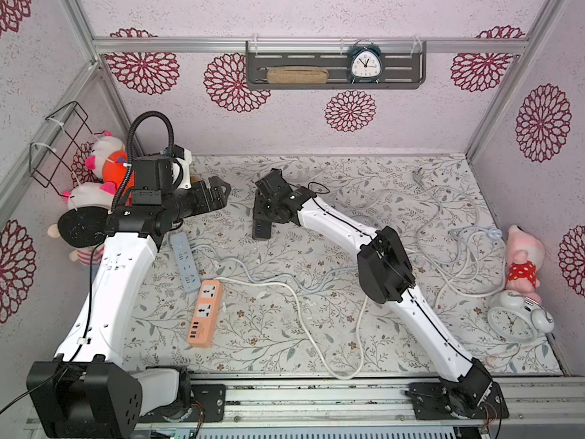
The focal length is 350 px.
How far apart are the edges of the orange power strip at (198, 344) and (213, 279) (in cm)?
15.8
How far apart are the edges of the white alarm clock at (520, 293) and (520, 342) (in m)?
0.131
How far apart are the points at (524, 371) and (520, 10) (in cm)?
89.2
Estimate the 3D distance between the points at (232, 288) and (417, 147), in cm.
82.0
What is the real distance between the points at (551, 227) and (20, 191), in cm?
124.6
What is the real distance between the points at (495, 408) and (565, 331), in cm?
29.3
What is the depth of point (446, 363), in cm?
65.6
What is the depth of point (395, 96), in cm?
111.4
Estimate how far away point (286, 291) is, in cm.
91.8
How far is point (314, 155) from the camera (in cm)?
126.3
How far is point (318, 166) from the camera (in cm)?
121.5
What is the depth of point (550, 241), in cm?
91.7
